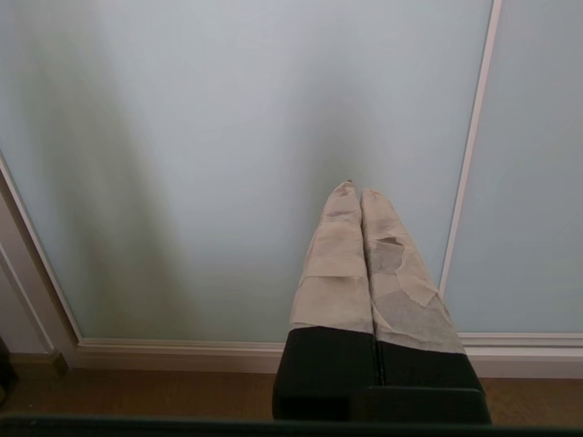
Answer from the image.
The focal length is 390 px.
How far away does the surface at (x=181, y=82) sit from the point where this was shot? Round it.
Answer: Maybe 61 centimeters.
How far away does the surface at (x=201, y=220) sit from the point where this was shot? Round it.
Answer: Maybe 73 centimeters.
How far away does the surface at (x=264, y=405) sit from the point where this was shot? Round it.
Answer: Maybe 88 centimeters.
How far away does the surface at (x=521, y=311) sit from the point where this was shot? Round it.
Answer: Maybe 81 centimeters.
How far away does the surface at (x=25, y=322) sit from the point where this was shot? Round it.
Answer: Maybe 81 centimeters.
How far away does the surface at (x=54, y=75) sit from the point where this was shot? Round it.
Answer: Maybe 61 centimeters.
